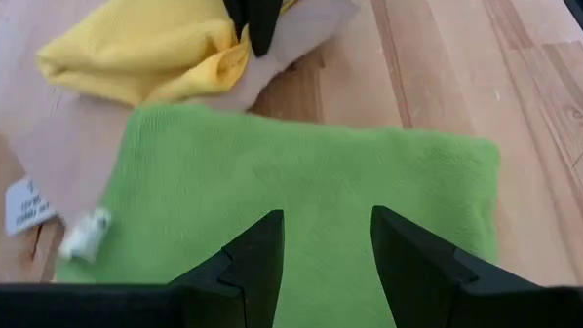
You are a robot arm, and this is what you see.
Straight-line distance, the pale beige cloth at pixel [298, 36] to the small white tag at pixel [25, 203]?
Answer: Best guess: 22.1 cm.
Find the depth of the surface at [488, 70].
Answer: 21.8 cm or so.
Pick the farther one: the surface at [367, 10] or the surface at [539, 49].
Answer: Probably the surface at [367, 10].
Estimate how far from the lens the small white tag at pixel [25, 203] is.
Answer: It's roughly 21.7 cm from the lens.
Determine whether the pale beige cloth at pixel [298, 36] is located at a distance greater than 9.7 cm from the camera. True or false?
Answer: true
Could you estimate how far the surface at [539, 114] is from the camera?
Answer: I'd say 19.7 cm.
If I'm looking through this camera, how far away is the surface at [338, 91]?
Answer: 22.7 cm.
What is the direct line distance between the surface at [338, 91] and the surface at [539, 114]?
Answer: I'd say 13.1 cm.
